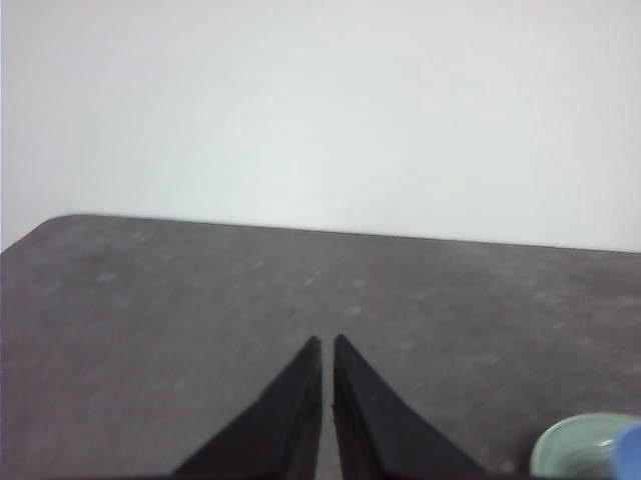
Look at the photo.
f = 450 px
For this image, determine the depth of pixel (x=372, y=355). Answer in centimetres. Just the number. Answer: 44.4
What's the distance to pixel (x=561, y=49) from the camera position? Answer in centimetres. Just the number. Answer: 70.3
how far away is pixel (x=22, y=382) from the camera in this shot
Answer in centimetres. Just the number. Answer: 35.0
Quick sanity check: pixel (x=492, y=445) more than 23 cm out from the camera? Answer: yes
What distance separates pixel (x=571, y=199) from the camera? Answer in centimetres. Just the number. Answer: 80.9
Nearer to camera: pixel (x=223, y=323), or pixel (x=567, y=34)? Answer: pixel (x=223, y=323)
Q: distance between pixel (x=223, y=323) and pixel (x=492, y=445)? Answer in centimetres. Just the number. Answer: 26.7
